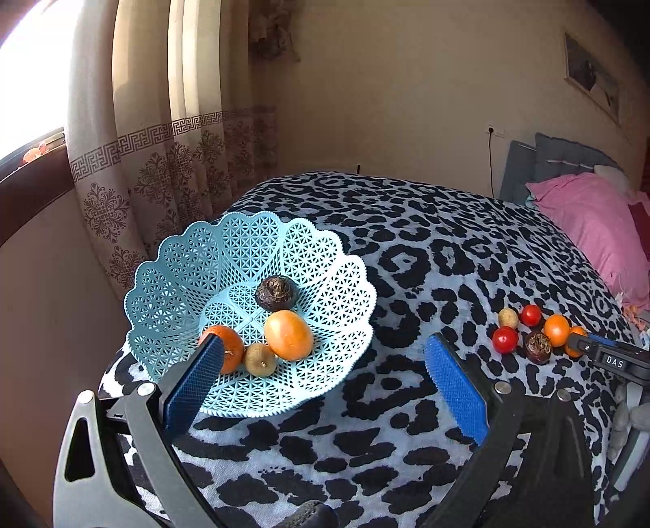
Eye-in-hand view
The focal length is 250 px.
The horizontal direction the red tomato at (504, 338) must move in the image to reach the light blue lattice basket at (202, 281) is left.
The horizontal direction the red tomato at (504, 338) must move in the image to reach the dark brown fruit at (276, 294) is left.
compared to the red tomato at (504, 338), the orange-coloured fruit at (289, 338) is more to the left in this shot.
